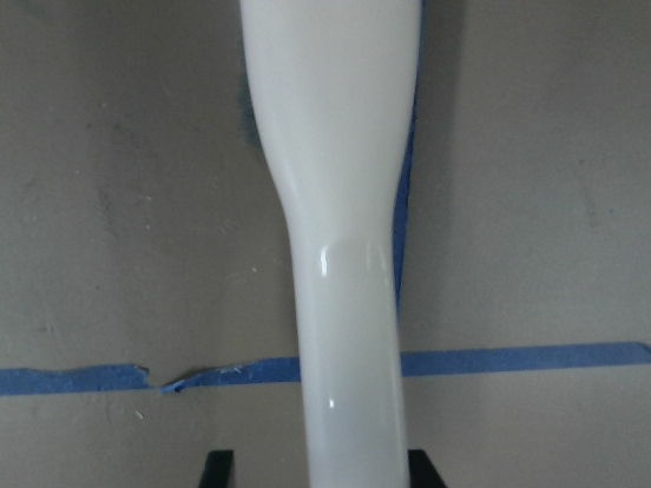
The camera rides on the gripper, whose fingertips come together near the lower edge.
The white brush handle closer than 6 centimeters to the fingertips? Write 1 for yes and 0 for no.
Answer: 0
